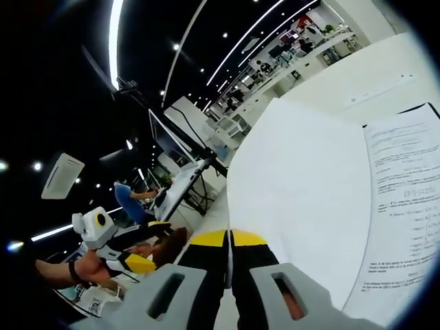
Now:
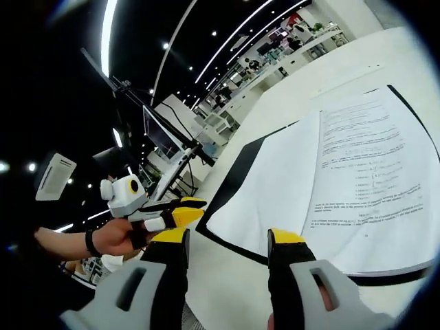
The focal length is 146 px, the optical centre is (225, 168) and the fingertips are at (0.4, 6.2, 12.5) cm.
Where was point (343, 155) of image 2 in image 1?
[402, 196]
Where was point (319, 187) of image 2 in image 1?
[374, 238]
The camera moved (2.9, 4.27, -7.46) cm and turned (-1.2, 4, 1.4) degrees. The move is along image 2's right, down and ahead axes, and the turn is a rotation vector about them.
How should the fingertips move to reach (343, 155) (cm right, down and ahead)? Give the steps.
In image 1: (402, 196)
Lens distortion: too large to triangulate
Depth ≈ 14.8 cm
Right of the camera ≈ 15.9 cm
Down from the camera ≈ -1.8 cm
Offset = (right, down, depth) - fingertips = (15.9, -1.8, 14.8) - (0.4, 6.2, 12.5) = (15.5, -8.0, 2.3) cm
If I closed now, would that point be between the fingertips? no
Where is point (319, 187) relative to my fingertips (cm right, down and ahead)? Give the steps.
In image 1: (374, 238)
Lens distortion: too large to triangulate
Depth ≈ 15.6 cm
Right of the camera ≈ 11.9 cm
Down from the camera ≈ 2.4 cm
Offset = (right, down, depth) - fingertips = (11.9, 2.4, 15.6) - (0.4, 6.2, 12.5) = (11.5, -3.8, 3.1) cm
If I closed now, would that point be between the fingertips? no
